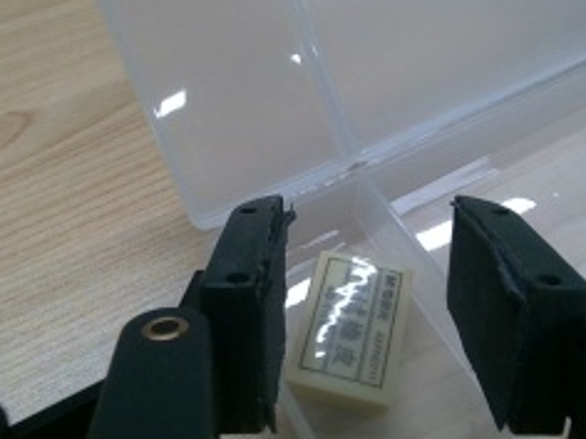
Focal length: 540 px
> How much distance separates the camera from the small labelled eraser? No need to be exact. Reply in plain English.
The camera is 12 cm from the small labelled eraser.
> check: width of the small labelled eraser < 5 cm? True or false?
true
> What's your best estimate of how long the small labelled eraser is? No need to be exact. Reply in plain English.
About 3 cm.
